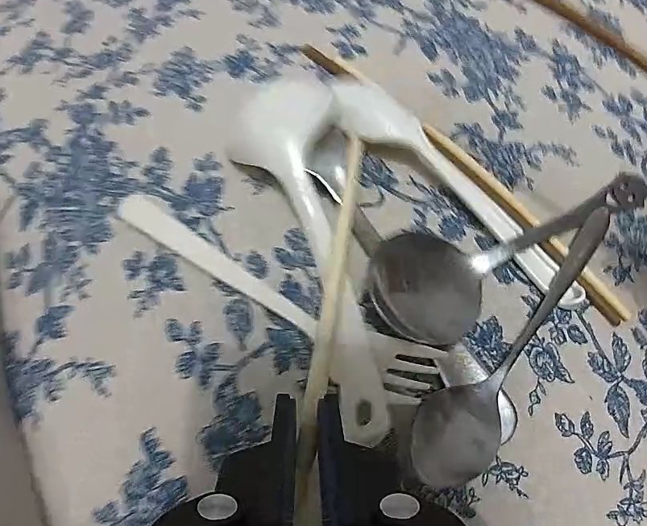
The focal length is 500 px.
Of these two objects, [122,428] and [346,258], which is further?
[346,258]

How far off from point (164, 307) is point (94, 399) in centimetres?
4.5

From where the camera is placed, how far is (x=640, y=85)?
0.256 m

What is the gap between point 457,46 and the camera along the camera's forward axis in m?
0.266

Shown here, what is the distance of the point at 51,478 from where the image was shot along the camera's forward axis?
148 mm

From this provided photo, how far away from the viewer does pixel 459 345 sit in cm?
16.7

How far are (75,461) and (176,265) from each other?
87 millimetres

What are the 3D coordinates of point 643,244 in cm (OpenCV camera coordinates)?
(14.8, -1.0, 19.5)

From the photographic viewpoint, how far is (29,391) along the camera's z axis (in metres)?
0.165

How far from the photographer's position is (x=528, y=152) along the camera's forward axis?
22.2 centimetres

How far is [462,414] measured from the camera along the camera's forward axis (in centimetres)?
14.6

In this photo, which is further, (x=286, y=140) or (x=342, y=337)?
(x=286, y=140)

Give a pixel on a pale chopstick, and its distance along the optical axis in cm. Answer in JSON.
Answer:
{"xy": [336, 287], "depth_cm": 17.8}

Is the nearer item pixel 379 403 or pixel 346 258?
pixel 379 403

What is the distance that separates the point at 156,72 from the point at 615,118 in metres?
0.262

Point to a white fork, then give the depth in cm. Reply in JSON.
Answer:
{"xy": [408, 371], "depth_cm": 16.2}

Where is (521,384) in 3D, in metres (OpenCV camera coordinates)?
(0.072, 0.043, 0.165)

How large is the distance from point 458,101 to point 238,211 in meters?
0.127

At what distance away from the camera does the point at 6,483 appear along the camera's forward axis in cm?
12.7
